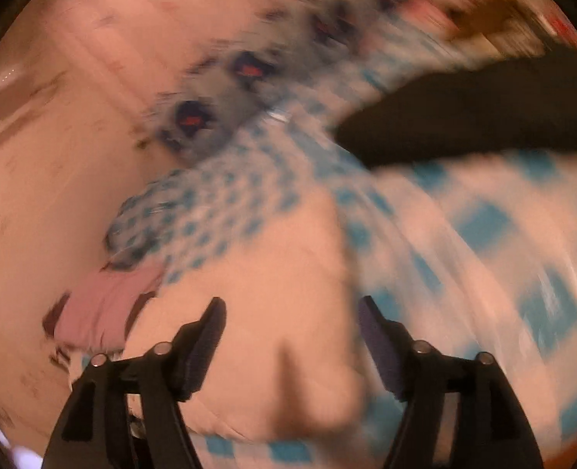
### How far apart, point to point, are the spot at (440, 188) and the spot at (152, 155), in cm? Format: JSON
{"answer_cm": 154.8}

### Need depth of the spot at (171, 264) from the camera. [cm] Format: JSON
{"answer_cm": 78.5}

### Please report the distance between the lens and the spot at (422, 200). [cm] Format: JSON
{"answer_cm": 27.2}

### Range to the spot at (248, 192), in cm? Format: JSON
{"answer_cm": 75.0}

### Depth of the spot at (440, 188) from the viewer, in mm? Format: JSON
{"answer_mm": 261}

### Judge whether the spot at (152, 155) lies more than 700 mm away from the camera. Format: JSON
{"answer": true}

